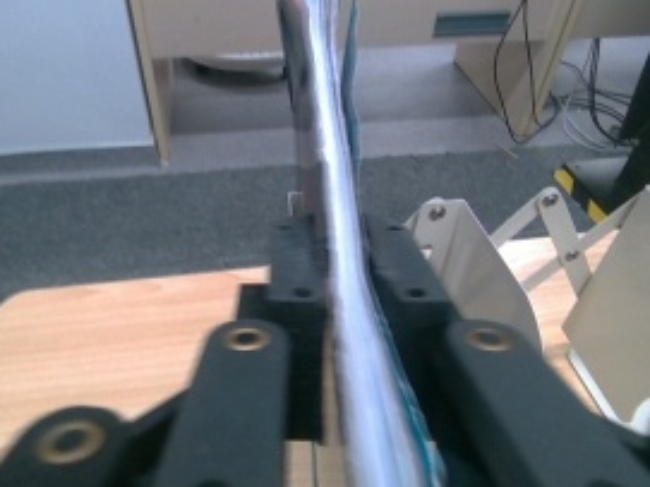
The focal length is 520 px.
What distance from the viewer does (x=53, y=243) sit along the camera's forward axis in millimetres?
1302

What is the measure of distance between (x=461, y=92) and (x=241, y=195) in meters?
0.99

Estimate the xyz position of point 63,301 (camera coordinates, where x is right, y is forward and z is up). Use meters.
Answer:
(-0.211, 0.405, -0.047)

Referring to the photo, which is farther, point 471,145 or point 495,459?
point 471,145

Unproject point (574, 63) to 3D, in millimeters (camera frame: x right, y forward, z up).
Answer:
(869, 1874, 632)

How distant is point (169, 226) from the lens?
1.37m

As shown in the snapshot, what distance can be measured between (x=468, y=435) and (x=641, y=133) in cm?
165.1

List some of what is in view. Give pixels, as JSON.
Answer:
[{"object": "glossy magazine", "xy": [325, 121]}]

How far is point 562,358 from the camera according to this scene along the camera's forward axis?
15.88 inches

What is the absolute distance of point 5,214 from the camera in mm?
1367

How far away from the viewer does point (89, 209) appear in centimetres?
140.3

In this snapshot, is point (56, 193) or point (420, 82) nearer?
point (56, 193)

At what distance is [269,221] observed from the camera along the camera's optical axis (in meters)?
1.41

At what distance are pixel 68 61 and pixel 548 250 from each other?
1290mm

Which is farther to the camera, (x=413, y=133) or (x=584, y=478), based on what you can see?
(x=413, y=133)

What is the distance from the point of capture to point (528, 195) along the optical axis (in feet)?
5.11

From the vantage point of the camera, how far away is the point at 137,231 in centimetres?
135.4

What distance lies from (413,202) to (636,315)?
1.19 metres
